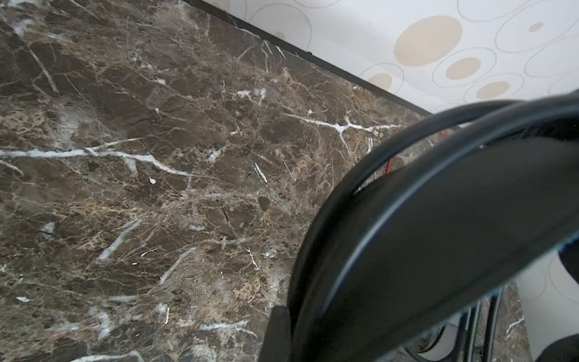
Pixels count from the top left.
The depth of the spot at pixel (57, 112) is 9.5 in.
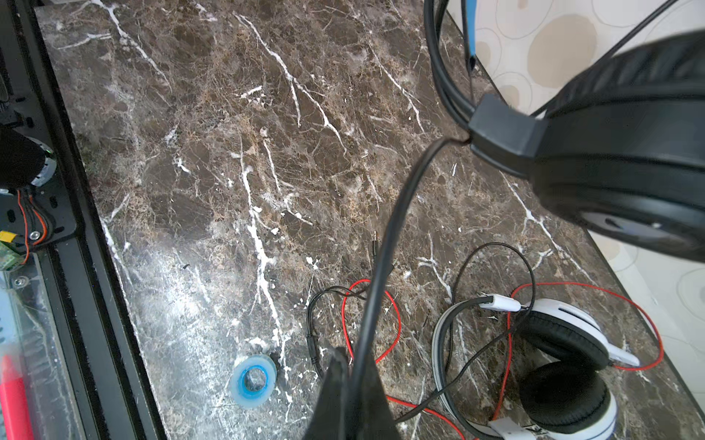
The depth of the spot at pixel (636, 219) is 3.6 in.
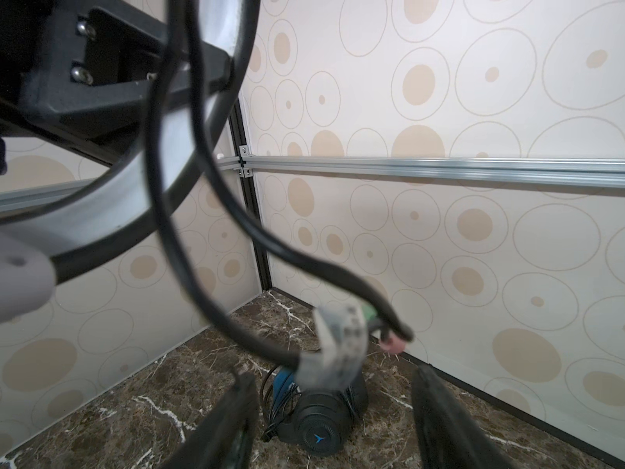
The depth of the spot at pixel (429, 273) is 21.4 in.
